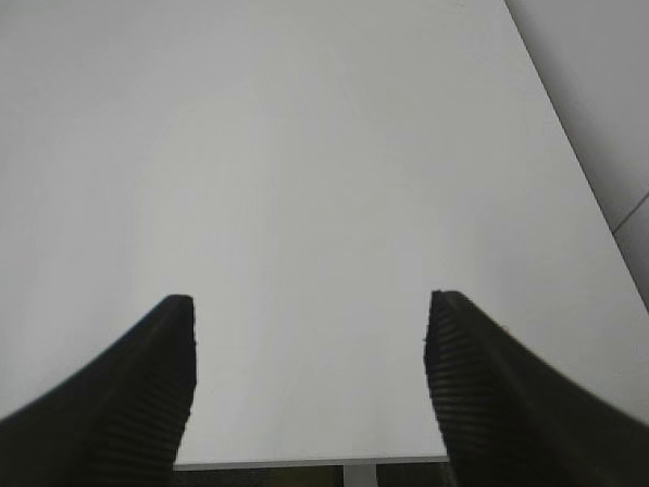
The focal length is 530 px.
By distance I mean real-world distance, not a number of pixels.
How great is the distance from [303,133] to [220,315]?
0.607 feet

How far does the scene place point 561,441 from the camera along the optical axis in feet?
0.223

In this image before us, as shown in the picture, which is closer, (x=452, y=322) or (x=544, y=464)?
(x=544, y=464)

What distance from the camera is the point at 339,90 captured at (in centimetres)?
49.5

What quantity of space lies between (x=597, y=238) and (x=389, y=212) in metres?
0.163

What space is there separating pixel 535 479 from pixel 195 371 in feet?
0.241

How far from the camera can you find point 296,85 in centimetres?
49.4

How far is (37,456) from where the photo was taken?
6.4 cm

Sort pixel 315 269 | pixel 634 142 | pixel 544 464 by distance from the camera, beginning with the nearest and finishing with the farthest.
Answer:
1. pixel 544 464
2. pixel 315 269
3. pixel 634 142

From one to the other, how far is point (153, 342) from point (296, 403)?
0.811ft

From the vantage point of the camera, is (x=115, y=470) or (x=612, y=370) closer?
(x=115, y=470)

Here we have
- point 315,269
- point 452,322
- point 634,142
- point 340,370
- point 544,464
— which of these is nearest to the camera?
point 544,464

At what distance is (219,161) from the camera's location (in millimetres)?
433

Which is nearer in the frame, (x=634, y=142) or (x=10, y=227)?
(x=10, y=227)

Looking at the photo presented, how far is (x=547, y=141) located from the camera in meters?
0.480

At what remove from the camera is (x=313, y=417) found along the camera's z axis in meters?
0.324

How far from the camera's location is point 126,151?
0.431 meters

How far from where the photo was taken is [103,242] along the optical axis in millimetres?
379

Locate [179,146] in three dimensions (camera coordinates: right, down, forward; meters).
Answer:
(-0.120, -0.081, 0.440)

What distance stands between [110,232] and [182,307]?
0.304 m

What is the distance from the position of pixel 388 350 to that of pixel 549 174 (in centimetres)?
22.3

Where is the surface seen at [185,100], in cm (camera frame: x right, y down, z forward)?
(-12.4, -12.8, 47.2)

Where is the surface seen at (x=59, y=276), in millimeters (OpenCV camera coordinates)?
(-178, 22, 360)
